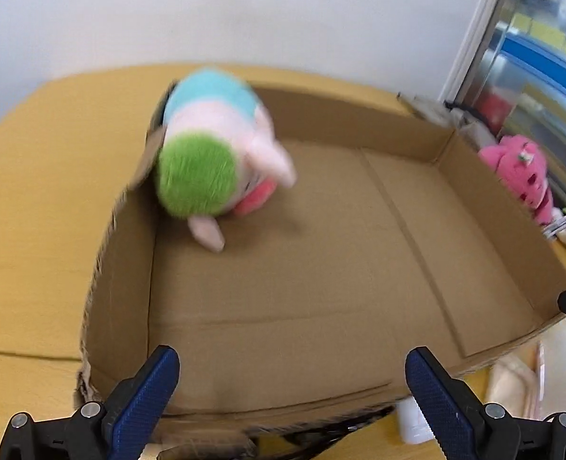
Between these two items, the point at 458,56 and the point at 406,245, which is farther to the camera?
the point at 458,56

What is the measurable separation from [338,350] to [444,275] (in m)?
0.162

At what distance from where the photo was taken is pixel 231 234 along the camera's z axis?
25.4cm

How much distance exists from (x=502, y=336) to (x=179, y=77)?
2.469 ft

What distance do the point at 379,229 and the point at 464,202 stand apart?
217 mm

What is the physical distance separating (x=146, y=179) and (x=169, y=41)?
2.258ft

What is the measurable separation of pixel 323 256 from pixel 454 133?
0.359 metres

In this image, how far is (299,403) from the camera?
0.163m

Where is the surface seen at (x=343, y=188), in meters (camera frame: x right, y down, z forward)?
(0.072, -0.051, 0.344)

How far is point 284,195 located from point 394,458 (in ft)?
0.867

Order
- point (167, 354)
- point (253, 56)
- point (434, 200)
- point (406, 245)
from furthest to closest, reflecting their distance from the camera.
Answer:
point (253, 56) → point (434, 200) → point (406, 245) → point (167, 354)

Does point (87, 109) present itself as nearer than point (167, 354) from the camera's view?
No

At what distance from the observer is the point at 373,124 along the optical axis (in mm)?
399

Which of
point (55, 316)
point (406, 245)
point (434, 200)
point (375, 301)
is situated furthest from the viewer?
point (434, 200)

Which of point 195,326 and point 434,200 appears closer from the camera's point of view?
point 195,326

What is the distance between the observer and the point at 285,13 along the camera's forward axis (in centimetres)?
64.4

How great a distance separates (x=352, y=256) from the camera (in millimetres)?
268

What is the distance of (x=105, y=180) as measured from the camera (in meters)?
0.287

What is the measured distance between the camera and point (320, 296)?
0.228 meters

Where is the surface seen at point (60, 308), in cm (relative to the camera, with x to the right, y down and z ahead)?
(-17.7, 5.5, 17.5)

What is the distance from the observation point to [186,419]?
0.141 meters

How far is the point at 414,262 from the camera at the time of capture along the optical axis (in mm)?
281

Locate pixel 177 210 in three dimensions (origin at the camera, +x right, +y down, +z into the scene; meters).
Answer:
(-0.073, -0.015, 0.193)
